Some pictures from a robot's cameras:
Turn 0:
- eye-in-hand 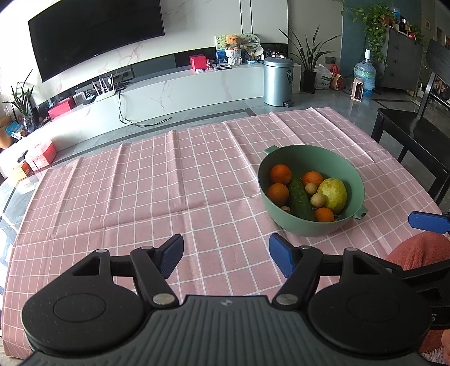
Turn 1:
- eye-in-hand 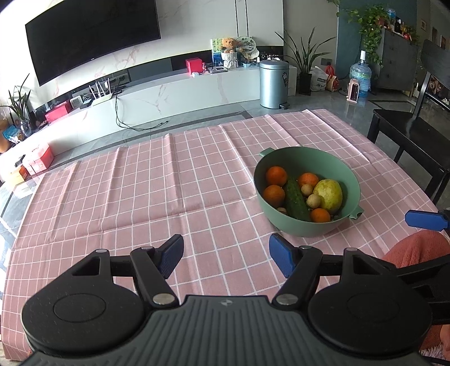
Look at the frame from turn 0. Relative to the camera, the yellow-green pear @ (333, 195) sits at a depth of 13.4 inches.
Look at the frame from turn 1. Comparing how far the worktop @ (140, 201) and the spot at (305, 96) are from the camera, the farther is the spot at (305, 96).
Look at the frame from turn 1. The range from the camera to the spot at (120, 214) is 16.5 inches.
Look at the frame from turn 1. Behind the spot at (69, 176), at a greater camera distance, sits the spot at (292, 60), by 50.4 inches.
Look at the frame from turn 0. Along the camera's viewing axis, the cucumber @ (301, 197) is 14.0 inches out.
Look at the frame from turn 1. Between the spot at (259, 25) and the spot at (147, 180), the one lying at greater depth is the spot at (259, 25).
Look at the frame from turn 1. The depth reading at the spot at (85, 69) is 52.8 inches.
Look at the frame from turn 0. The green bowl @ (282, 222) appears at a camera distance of 12.9 inches.
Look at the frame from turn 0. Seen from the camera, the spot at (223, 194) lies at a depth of 17.1 inches.
